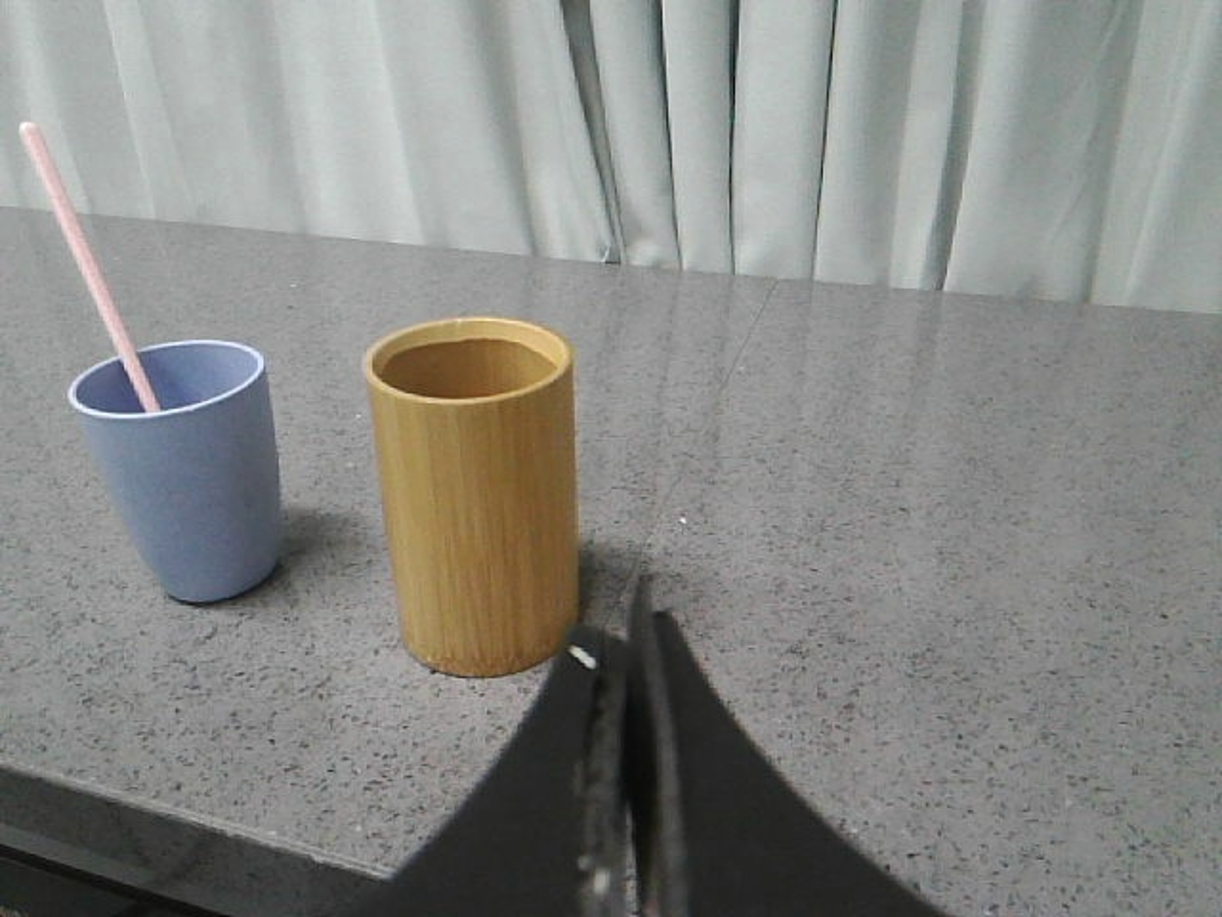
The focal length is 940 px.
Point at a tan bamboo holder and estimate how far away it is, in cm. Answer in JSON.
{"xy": [464, 526], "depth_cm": 35.7}
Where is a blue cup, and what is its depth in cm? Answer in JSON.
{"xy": [188, 469], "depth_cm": 39.4}
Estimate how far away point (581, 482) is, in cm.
53.1
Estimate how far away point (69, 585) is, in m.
0.46
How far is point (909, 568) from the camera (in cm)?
45.5
